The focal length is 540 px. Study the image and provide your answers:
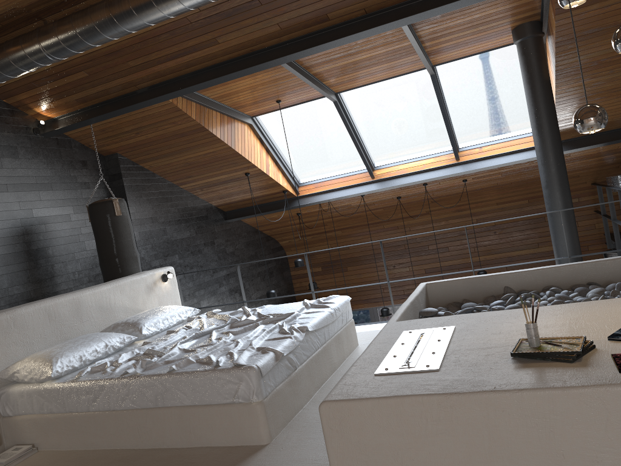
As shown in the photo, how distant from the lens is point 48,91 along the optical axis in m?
5.68

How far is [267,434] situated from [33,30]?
12.9 ft

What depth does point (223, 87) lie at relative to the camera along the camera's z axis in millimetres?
6420

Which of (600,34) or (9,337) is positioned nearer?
(9,337)

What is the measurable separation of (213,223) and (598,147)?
235 inches

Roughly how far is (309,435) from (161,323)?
2085mm

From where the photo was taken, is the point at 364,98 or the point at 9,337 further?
the point at 364,98

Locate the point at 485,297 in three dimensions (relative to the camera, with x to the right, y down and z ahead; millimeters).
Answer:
(1447, 538, 4447)

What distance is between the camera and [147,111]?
6145 millimetres

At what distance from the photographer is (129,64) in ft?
17.4

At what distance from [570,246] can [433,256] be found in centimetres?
445

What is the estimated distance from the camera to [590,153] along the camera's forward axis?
7.86 m

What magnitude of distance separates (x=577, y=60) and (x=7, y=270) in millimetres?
6289

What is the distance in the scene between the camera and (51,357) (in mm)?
3548

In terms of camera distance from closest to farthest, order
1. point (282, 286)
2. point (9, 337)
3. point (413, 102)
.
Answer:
point (9, 337), point (413, 102), point (282, 286)

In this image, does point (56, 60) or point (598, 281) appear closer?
point (598, 281)

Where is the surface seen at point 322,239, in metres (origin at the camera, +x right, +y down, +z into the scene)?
(0.25, 0.15, 10.97)

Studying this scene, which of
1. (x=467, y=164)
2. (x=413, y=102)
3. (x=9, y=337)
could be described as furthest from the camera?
(x=467, y=164)

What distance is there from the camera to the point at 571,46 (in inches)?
212

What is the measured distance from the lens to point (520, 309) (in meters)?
3.14

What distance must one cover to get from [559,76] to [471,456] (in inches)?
199

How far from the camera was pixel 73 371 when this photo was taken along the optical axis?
11.8ft

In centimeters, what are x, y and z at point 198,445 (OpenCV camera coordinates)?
(-63, 119, 301)
